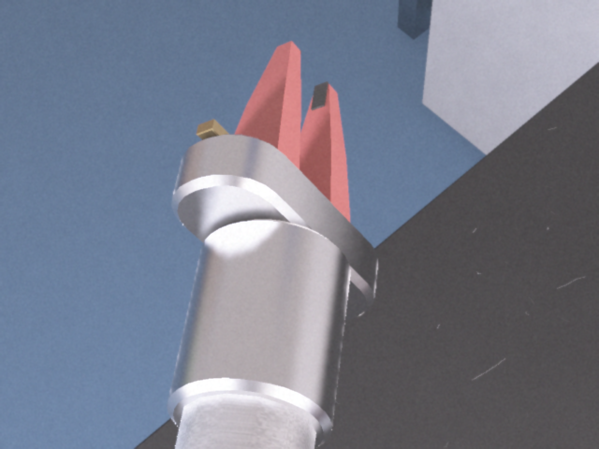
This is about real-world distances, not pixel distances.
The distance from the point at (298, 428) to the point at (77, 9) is 170.2cm.
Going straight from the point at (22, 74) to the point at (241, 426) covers 162.9cm.
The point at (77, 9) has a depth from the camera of 200.0cm.
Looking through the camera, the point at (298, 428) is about 41.0cm away.
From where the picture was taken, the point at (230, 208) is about 44.7cm away.
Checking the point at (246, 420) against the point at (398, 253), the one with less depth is the point at (246, 420).
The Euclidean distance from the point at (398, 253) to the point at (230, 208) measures 36.6cm.
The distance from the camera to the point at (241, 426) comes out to 40.0cm.
